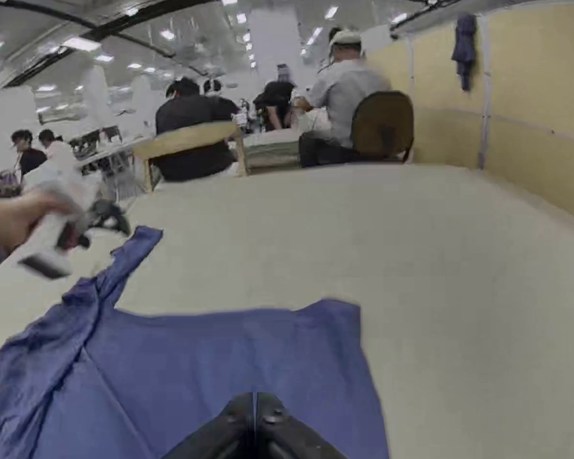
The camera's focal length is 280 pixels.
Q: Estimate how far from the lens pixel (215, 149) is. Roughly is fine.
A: In camera coordinates, pixel (215, 149) has a depth of 135cm.
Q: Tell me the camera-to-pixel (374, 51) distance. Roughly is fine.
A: Pixel (374, 51) sits 264cm from the camera.
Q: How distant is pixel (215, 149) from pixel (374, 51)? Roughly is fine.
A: In the real scene, pixel (374, 51) and pixel (215, 149) are separated by 247cm, point to point.
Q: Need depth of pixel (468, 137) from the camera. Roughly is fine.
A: Looking through the camera, pixel (468, 137) is about 152cm away.
